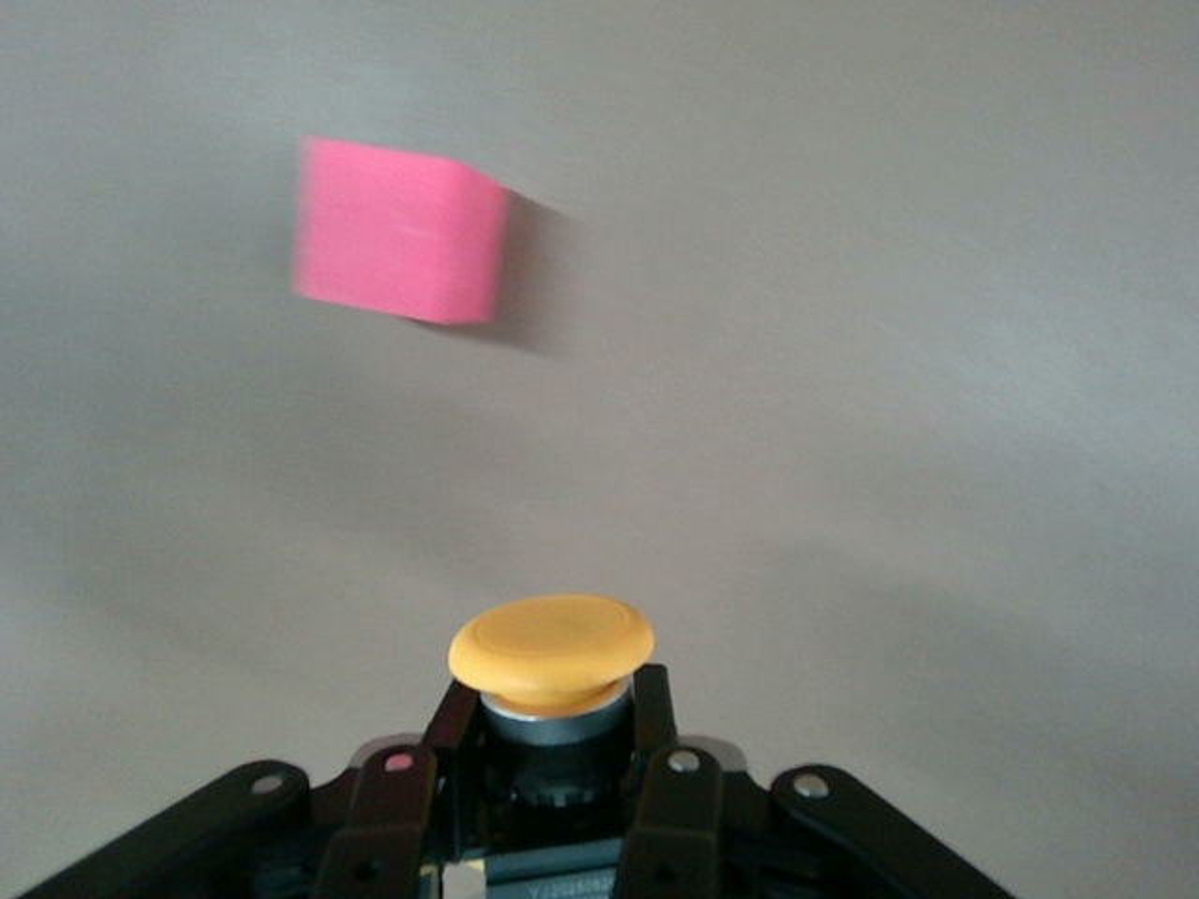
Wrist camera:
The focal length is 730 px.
<question>How much jaw opening does the orange button require?
A. 19mm B. 35mm C. 6mm D. 11mm</question>
<answer>B. 35mm</answer>
